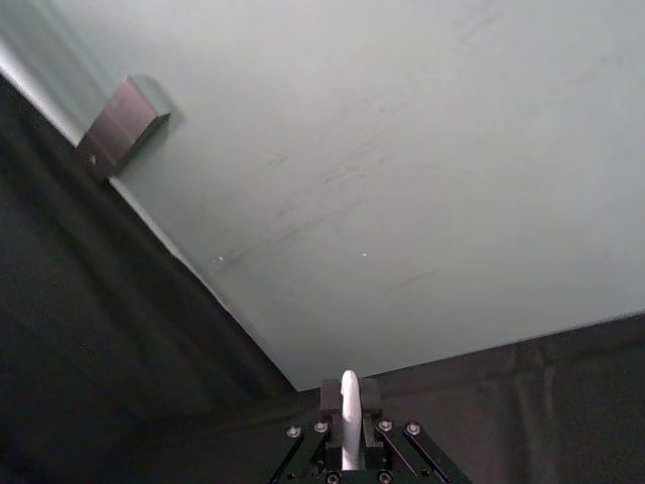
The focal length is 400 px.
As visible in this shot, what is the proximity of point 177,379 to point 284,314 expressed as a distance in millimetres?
303

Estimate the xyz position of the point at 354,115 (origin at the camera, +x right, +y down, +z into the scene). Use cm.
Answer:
(5.3, -21.0, 65.4)

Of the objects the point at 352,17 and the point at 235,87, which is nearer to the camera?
the point at 352,17

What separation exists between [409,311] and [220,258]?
0.447 metres

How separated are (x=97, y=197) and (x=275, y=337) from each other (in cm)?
53.0

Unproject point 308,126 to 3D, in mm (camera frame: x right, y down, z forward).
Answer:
(-23, -202, 691)

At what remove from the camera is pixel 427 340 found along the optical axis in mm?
835

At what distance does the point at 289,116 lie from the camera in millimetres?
694

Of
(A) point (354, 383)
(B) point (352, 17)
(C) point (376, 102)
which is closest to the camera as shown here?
(A) point (354, 383)

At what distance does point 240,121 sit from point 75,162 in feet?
1.384

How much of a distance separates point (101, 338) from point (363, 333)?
1.909 feet

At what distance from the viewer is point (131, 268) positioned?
3.007 feet

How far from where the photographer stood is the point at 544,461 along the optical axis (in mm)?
288

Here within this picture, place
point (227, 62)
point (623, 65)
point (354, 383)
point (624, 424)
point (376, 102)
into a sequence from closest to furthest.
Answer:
point (354, 383)
point (624, 424)
point (623, 65)
point (376, 102)
point (227, 62)

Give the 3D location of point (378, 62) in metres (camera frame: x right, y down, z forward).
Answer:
(0.086, -0.274, 0.600)

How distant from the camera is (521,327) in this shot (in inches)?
29.15

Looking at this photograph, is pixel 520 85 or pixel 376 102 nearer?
pixel 520 85

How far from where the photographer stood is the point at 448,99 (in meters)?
0.591

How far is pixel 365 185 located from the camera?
707 millimetres

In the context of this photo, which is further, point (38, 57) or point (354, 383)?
point (38, 57)

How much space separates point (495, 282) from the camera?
0.714 metres

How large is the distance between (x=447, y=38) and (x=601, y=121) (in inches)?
9.38

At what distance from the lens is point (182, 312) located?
95.4 centimetres
